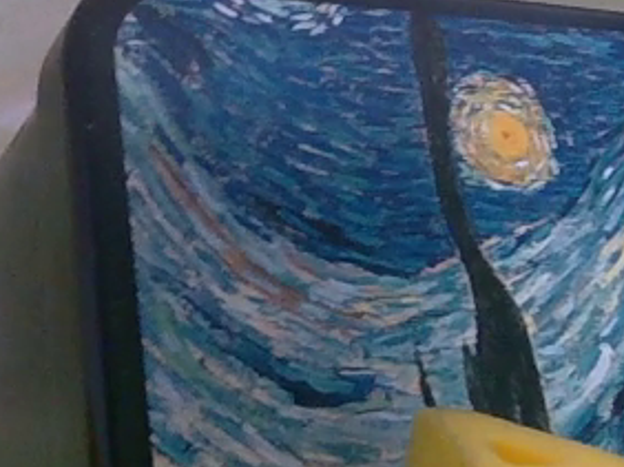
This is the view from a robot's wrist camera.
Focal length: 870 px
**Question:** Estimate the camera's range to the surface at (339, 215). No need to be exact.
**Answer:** The surface at (339, 215) sits about 10 centimetres away.

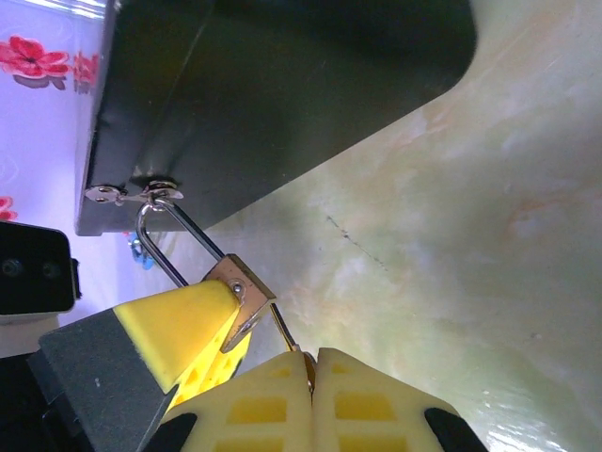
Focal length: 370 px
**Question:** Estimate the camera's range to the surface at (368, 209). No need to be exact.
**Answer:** The surface at (368, 209) sits about 13 centimetres away.

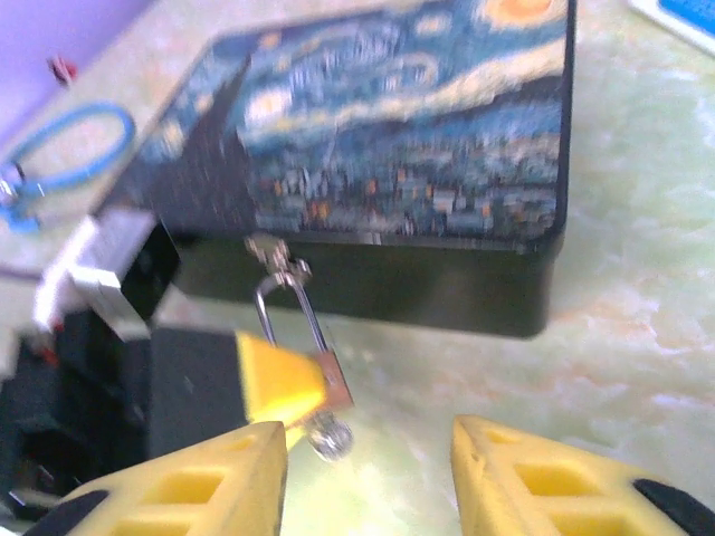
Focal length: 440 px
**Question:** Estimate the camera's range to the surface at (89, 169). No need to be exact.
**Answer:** The surface at (89, 169) sits about 42 centimetres away.

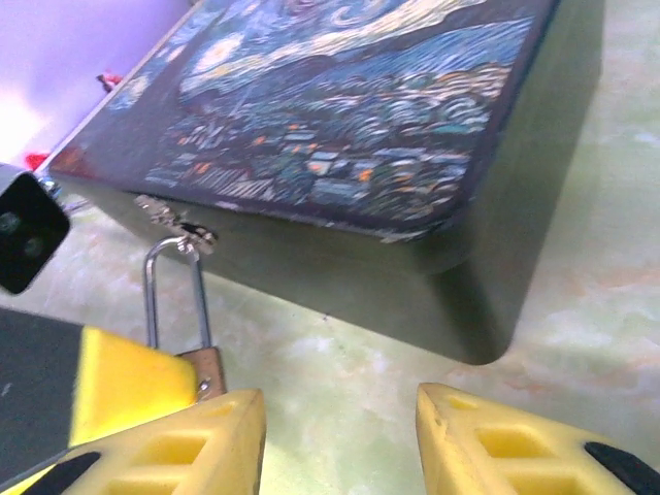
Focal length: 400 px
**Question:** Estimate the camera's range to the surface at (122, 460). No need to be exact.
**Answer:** The surface at (122, 460) sits about 6 centimetres away.

